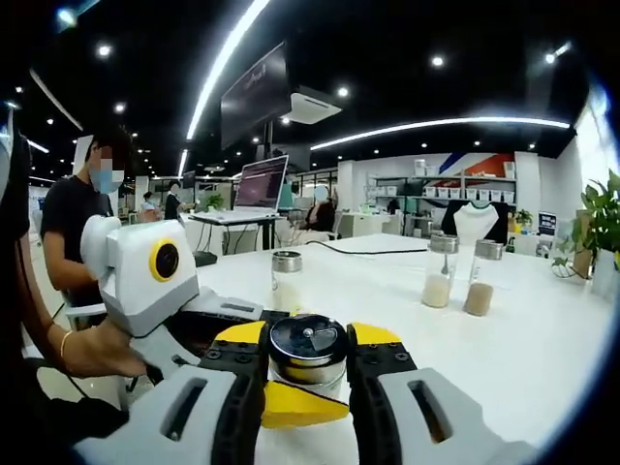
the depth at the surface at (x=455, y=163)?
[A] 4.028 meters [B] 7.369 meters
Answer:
A
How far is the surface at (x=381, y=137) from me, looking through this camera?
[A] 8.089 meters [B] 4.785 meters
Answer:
B
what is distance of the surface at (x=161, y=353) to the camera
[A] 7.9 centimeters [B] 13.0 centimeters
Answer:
A
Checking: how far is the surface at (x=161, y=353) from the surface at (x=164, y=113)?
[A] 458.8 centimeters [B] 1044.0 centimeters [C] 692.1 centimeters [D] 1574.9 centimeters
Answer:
A
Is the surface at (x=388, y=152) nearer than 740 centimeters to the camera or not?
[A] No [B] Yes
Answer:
B
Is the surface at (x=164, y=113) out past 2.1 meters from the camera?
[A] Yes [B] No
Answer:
A
